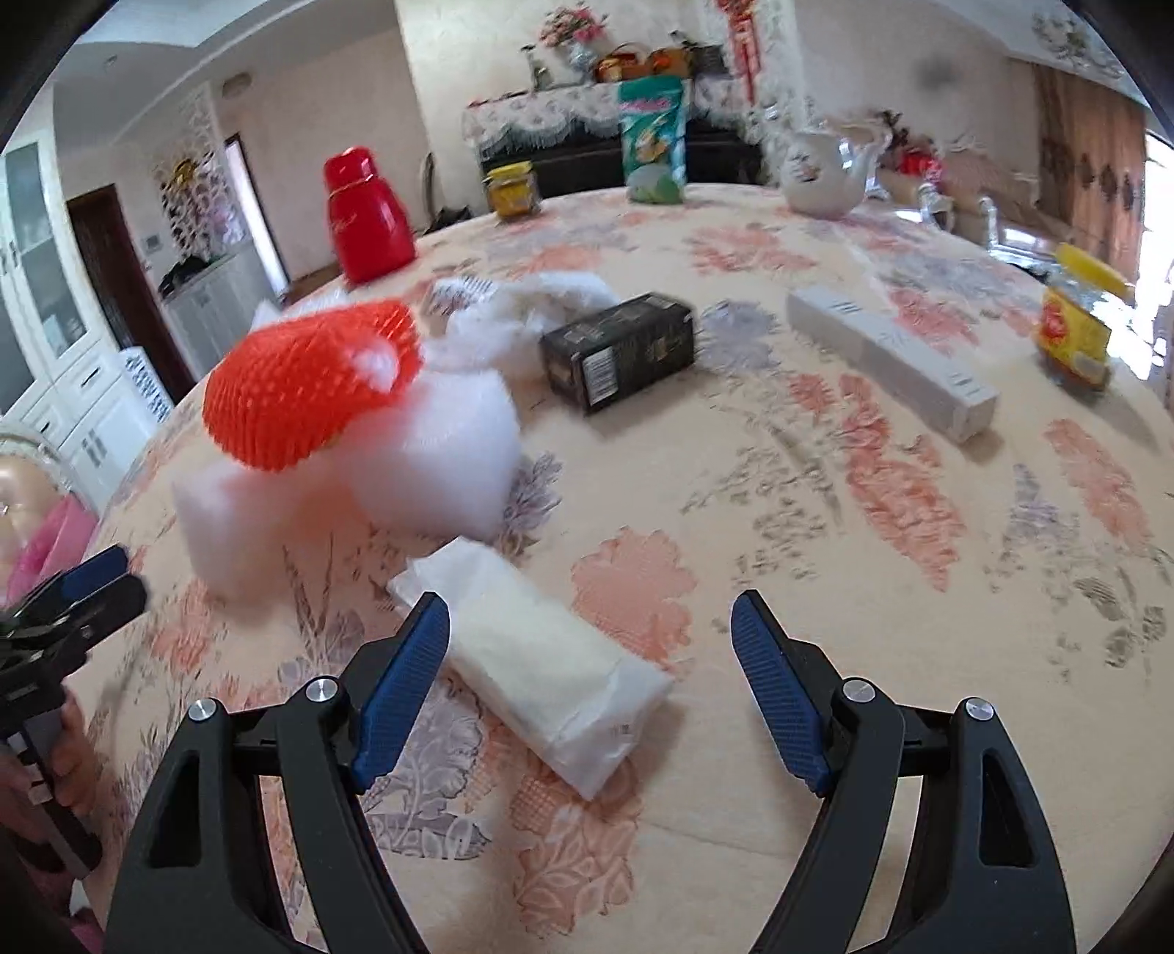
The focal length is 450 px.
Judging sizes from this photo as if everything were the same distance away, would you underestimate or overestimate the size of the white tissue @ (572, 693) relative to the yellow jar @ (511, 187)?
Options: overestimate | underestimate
overestimate

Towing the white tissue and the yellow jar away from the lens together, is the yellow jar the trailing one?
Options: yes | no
no

